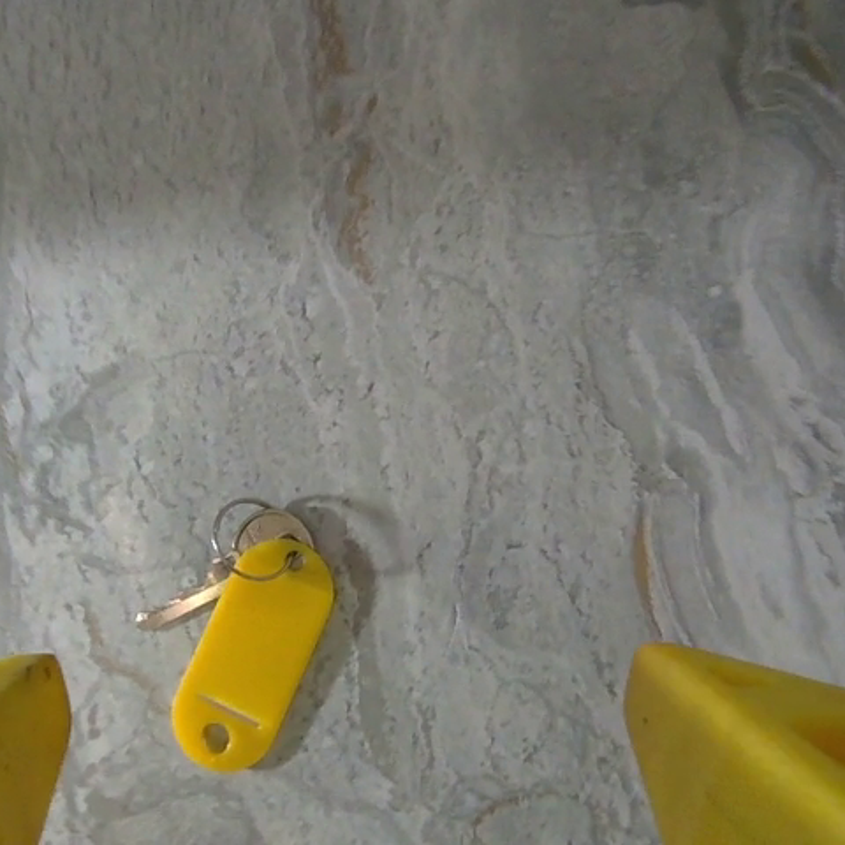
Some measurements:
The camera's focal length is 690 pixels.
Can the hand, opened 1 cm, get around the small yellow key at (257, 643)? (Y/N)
N
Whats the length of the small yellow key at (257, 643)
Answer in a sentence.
In real life, the small yellow key at (257, 643) is about 4.9 cm long.
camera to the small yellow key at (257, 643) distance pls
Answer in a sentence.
The range from the camera to the small yellow key at (257, 643) is 13.9 cm.
